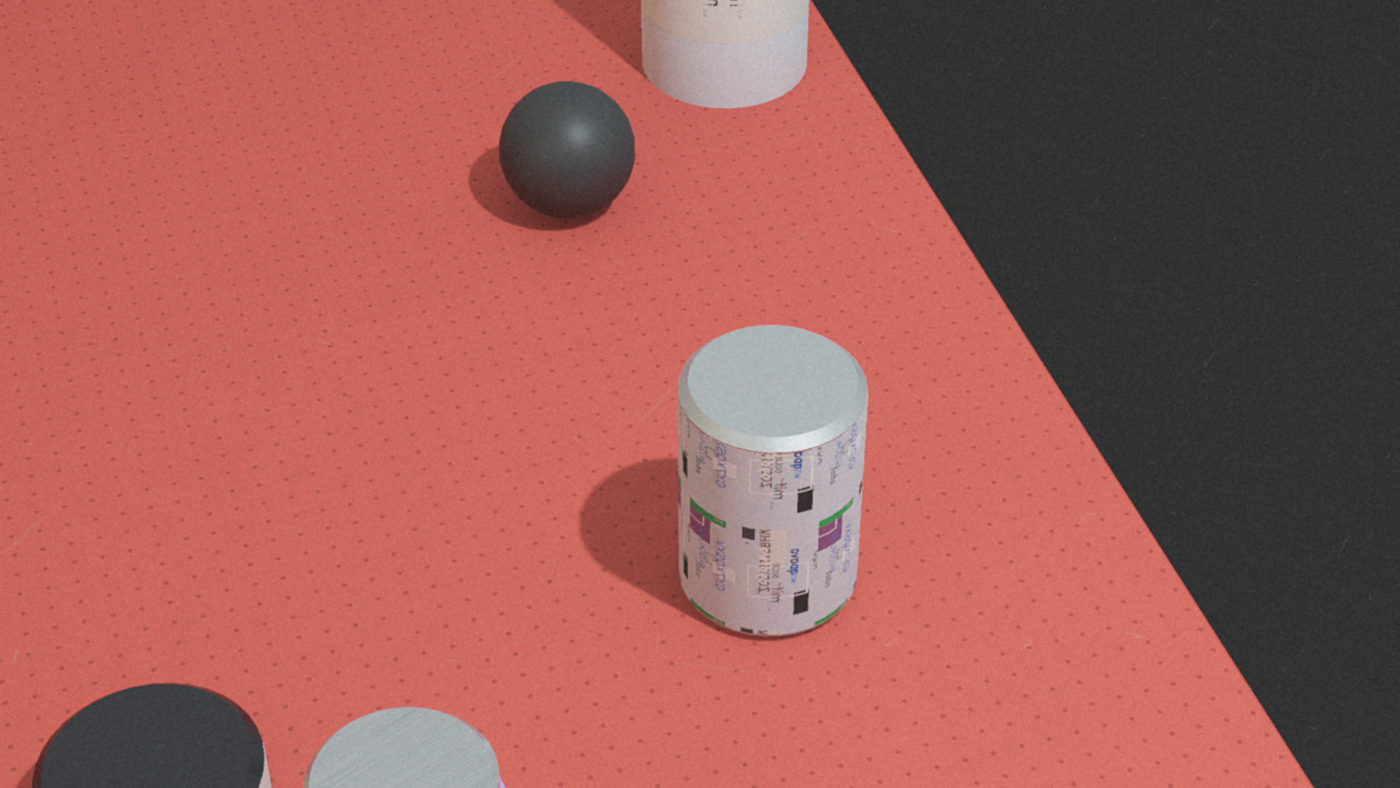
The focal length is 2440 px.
distance from camera to the can seen at <770, 478>? Tell me briefly. Answer: Maybe 0.929 meters.
Give the depth of the ball seen at <567, 149> relative to the camera. Tell me briefly. Answer: Approximately 1.155 meters.
dist the can seen at <770, 478> to the ball seen at <567, 149>? Tell me briefly. Answer: Just about 0.284 meters.
